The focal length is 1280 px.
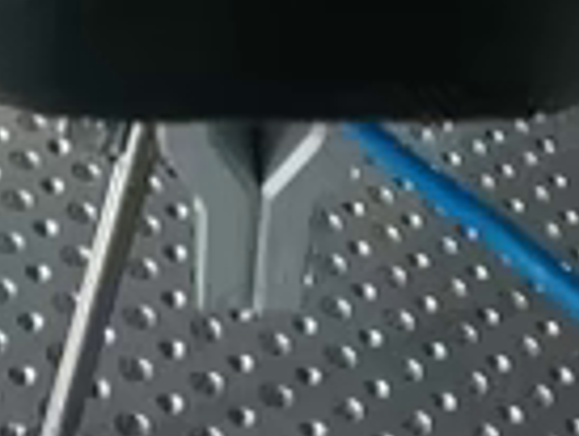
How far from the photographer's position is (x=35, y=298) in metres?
0.355

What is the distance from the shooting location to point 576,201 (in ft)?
1.551

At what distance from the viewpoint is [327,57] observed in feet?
0.292

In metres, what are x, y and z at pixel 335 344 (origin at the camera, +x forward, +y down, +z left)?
(0.378, 0.037, -0.013)

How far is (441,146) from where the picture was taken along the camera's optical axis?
475 millimetres

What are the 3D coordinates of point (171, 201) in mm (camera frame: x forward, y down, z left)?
(405, -5, 37)

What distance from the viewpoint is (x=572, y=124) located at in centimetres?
51.2

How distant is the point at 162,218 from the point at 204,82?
310 mm

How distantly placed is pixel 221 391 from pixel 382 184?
0.405 feet

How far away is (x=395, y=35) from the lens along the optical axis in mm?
88

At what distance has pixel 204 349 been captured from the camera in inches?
14.16

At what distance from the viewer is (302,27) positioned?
3.41 inches

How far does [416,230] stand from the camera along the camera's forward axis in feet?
1.414

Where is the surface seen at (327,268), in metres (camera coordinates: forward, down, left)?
(0.407, 0.016, -0.012)

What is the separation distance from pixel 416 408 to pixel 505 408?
0.029 metres
